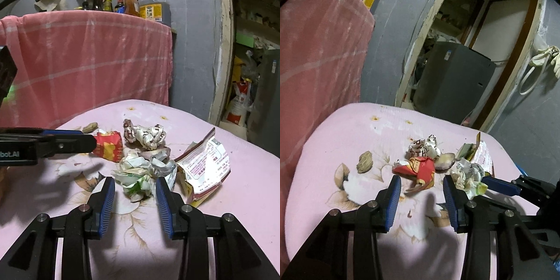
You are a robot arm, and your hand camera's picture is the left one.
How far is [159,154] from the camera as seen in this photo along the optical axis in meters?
0.154

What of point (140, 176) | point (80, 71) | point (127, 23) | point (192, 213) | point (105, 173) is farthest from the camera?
point (127, 23)

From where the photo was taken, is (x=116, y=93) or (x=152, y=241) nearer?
(x=152, y=241)

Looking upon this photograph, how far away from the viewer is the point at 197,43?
49.2 cm

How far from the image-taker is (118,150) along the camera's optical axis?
17.6 centimetres

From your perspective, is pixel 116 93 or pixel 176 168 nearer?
pixel 176 168

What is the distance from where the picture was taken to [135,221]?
10.9cm

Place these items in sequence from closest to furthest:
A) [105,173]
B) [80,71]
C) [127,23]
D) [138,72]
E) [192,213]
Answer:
[192,213]
[105,173]
[80,71]
[127,23]
[138,72]

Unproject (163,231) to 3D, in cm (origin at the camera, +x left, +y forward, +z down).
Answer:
(-2.1, 10.3, 7.7)

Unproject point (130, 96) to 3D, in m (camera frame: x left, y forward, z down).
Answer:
(0.030, 0.442, -0.137)

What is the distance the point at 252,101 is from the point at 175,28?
119.9 cm

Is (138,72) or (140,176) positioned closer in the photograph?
(140,176)

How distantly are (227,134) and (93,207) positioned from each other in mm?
270

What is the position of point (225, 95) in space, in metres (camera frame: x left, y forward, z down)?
(-0.429, 0.600, -0.219)

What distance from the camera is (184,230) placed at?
62mm

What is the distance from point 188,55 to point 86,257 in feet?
2.338

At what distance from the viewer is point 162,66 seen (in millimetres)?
506

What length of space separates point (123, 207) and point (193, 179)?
7.2cm

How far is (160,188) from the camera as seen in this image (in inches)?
4.06

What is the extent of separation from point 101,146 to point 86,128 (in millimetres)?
74

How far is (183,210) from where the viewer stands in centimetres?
7.4

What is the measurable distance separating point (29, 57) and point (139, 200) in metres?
0.283

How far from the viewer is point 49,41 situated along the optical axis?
0.590 ft
